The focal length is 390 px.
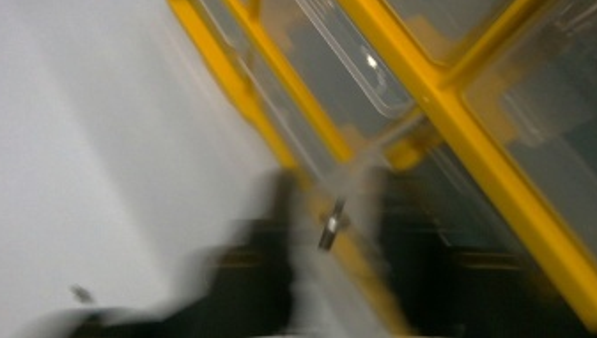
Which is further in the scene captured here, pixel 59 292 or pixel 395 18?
pixel 59 292

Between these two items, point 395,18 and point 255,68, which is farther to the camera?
point 255,68

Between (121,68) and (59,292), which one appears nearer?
(59,292)

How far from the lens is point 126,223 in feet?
1.028

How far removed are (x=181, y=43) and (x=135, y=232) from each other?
186mm

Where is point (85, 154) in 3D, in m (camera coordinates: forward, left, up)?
(0.327, 0.181, 0.012)

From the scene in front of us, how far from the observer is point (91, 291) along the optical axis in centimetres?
29.4

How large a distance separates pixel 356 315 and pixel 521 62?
0.833ft

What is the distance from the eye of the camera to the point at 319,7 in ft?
0.551

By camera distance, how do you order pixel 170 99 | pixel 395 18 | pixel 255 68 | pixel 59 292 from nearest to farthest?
pixel 395 18
pixel 255 68
pixel 59 292
pixel 170 99

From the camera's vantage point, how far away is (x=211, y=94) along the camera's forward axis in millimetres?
362

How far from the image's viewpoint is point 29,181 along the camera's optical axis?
1.026ft

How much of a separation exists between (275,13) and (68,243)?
240 mm

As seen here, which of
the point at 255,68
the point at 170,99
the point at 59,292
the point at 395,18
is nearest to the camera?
the point at 395,18

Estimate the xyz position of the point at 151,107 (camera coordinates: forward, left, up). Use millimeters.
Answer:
(349, 133, 56)

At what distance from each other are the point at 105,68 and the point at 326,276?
0.901 ft

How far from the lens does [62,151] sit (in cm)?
32.5

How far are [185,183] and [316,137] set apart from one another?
0.143 meters

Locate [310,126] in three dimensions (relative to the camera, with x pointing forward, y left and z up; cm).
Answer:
(24.6, -0.8, 2.7)

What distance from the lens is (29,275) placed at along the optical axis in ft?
0.954

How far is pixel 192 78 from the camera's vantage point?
364 millimetres

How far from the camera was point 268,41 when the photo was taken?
9.77 inches
